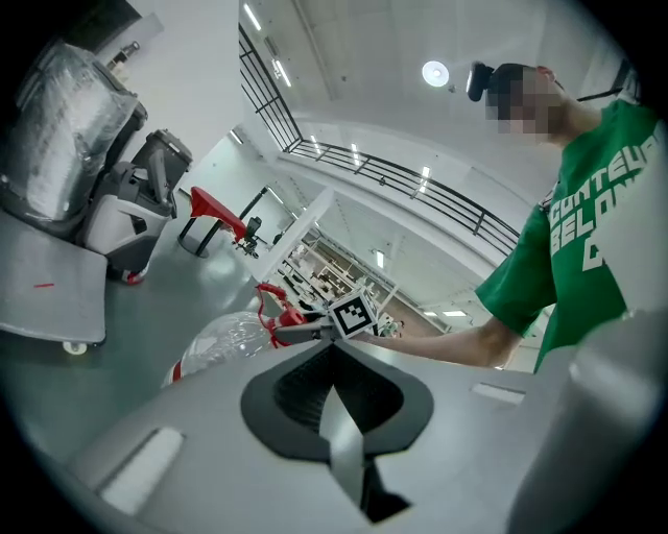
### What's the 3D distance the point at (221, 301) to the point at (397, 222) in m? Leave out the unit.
2.73

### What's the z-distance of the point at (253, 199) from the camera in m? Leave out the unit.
5.50

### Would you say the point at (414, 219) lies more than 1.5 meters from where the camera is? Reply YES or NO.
YES

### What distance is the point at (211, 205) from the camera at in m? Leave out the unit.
1.60

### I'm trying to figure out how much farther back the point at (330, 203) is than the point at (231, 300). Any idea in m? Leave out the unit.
1.42

